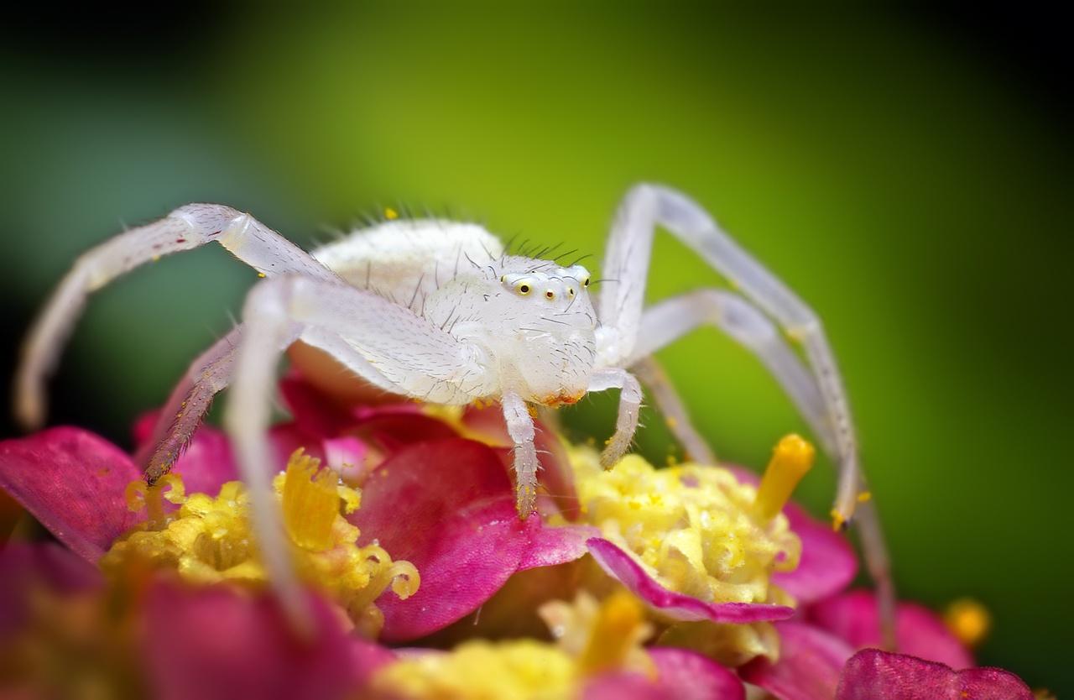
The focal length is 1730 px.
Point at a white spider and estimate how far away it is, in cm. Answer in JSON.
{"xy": [461, 333], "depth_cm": 3.0}
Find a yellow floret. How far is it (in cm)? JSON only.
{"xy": [234, 549], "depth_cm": 2.7}
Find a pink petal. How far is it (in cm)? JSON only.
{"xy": [450, 530], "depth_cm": 2.8}
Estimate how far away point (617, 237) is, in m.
0.035
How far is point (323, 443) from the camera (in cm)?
3.1
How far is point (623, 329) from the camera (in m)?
0.033
